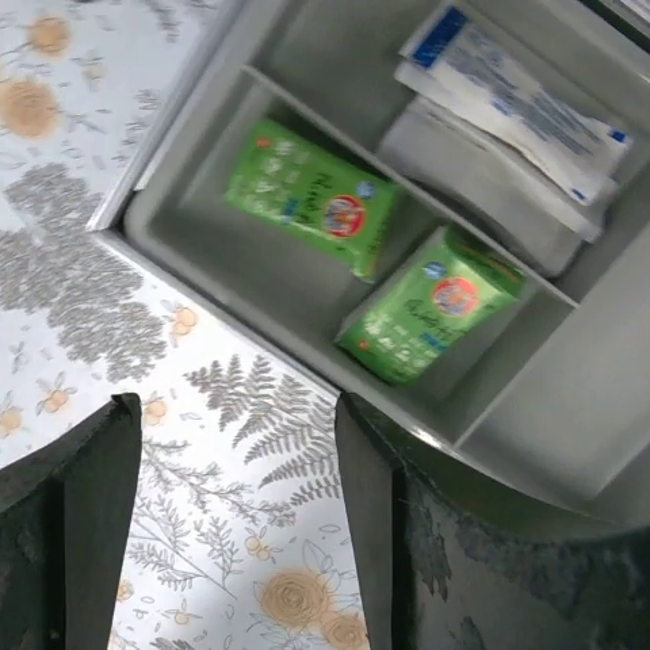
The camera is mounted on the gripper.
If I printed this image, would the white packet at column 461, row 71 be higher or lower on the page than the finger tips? higher
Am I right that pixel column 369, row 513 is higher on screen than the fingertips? no
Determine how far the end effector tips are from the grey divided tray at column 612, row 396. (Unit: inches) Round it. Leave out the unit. 7
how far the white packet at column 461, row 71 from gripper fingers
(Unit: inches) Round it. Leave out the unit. 5
